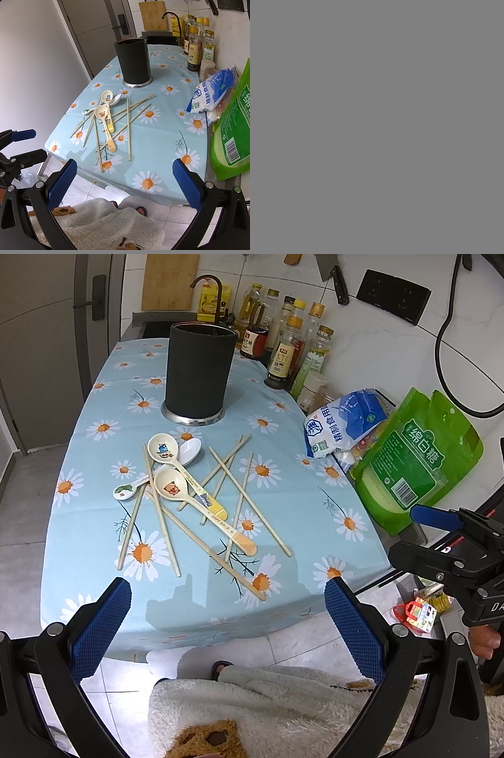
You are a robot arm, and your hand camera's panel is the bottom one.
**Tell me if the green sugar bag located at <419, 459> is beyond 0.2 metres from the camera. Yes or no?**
yes

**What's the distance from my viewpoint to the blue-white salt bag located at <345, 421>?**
0.404 metres

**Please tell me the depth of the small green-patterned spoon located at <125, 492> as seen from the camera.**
0.262 metres

